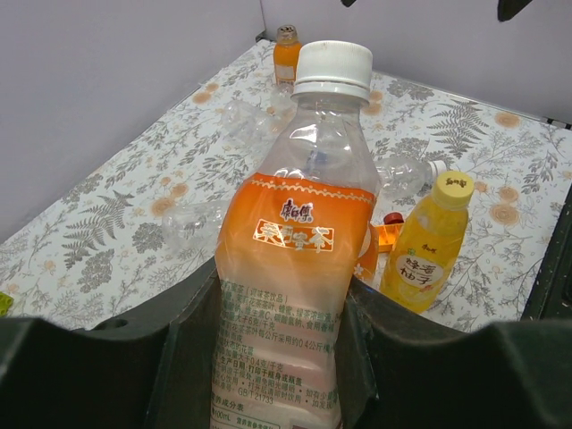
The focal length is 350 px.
> If the photo were rotated 90 degrees clockwise, which would be further left: the orange bottle at (287, 51) or the yellow cap at (453, 187)?
(A) the yellow cap
(B) the orange bottle
(A)
> From the camera's view, can you rule out the yellow cap at (453, 187) being to the left of the orange bottle at (287, 51)?
(A) no
(B) yes
(B)
> A list of the two items meant to run from left to right was accidentally written right to left. Which item heads that mistaken list, the white cap at (332, 66) or the yellow cap at (453, 187)?
(A) the white cap
(B) the yellow cap
(B)
> The gripper is over the white cap at (332, 66) and must go to the yellow bottle at (424, 255). Which way across the image should it move, right or left?
(A) left
(B) right
(B)
